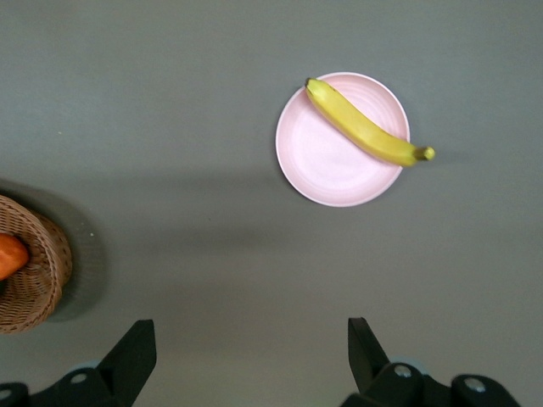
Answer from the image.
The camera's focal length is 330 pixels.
The camera sees the spot at pixel column 278, row 381 at a depth of 602 mm.
From the viewpoint of this photo, the spot at pixel column 148, row 261 is 574 mm away.
The distance between the lens and the spot at pixel column 229, row 131 is 521 mm.
